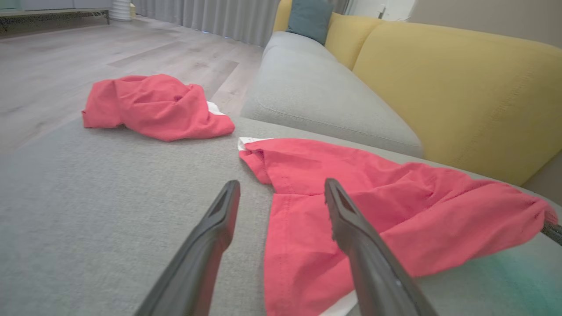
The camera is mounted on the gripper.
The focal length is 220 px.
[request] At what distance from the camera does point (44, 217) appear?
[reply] about 16.9 cm
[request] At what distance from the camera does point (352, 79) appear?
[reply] about 103.9 cm
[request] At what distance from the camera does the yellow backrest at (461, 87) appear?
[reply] about 61.5 cm
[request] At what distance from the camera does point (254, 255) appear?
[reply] about 18.3 cm
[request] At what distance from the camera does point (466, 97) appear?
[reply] about 59.2 cm
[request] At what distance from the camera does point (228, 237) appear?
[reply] about 8.3 cm
